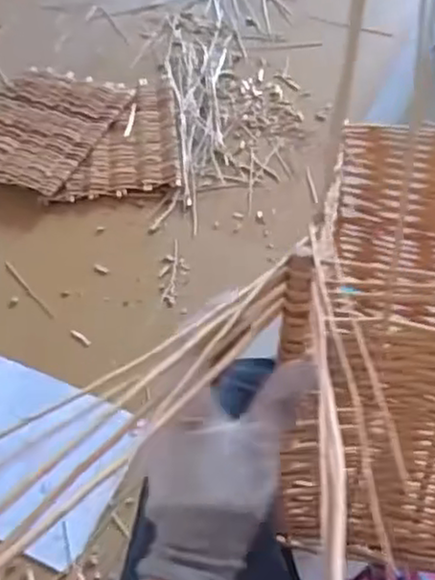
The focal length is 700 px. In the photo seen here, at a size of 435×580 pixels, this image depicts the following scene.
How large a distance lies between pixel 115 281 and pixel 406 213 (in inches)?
23.11

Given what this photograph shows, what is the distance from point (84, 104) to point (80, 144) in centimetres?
10.0

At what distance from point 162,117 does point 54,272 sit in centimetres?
37.0

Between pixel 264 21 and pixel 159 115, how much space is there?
13.71 inches

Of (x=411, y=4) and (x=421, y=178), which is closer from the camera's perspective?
(x=421, y=178)

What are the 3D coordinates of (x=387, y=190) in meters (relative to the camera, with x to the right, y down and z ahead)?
(0.166, -0.097, 0.673)

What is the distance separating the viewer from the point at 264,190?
47.78 inches

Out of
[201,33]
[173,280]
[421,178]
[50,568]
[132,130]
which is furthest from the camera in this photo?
[201,33]

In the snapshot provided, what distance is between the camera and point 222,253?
45.50 inches

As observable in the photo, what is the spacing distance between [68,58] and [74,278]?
54.3 cm

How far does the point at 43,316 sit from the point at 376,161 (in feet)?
2.111

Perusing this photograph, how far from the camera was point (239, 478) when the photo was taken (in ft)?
1.291

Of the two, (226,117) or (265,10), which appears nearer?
(226,117)

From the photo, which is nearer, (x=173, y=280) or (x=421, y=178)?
(x=421, y=178)

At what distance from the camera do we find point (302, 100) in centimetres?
132.3

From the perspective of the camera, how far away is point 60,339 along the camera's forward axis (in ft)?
3.595

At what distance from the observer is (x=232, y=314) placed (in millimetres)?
380

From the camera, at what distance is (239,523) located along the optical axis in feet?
1.308

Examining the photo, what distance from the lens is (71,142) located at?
1278mm

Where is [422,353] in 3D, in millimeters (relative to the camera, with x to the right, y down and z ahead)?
(134, 42, 455)

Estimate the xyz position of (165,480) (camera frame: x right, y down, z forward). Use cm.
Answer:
(-2.9, 10.7, 40.1)

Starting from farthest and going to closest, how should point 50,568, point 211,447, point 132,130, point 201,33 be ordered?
point 201,33, point 132,130, point 50,568, point 211,447

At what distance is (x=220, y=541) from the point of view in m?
0.394
